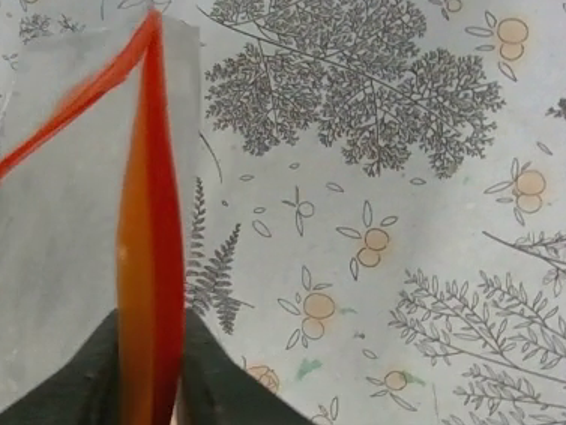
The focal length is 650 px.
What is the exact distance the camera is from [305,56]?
29.0 centimetres

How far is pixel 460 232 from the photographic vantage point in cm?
27.7

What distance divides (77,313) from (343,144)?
14.5 cm

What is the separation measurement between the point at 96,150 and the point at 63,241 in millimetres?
47

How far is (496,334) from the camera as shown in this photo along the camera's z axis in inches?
10.76

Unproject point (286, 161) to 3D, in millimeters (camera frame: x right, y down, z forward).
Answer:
(0, -22, 290)

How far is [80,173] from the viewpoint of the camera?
303mm

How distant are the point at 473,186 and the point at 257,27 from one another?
113mm

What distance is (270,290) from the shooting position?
0.943 ft

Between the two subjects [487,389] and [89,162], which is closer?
[487,389]

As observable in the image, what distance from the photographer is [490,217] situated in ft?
0.906

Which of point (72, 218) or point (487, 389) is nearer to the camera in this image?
point (487, 389)

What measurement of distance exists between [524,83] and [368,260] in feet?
0.298

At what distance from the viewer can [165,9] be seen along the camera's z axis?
0.988 feet

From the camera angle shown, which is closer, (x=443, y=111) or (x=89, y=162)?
(x=443, y=111)

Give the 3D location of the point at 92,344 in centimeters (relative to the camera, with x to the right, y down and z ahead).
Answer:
(-3.4, 2.4, 11.1)

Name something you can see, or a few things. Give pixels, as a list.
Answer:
- zipper strip (147, 223)

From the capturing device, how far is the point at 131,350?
4.52 inches
